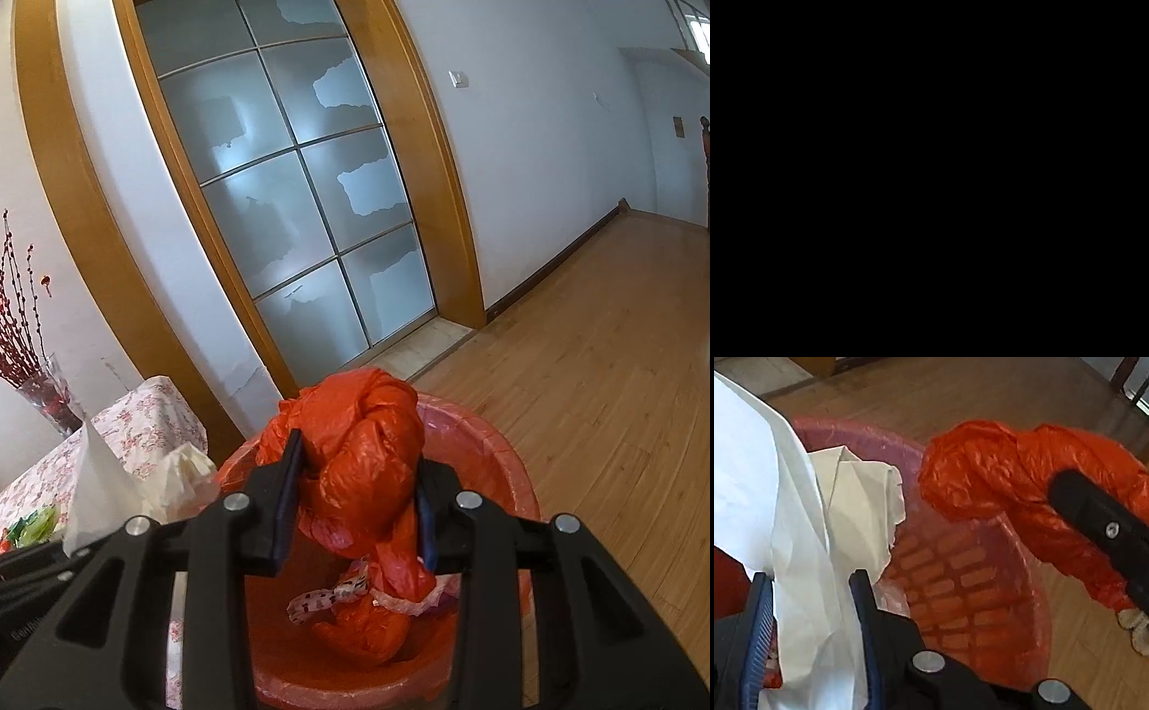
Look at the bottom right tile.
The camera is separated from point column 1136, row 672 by 1.384m.
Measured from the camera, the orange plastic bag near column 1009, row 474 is 0.175m away.
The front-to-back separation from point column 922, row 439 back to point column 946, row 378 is 0.429m.
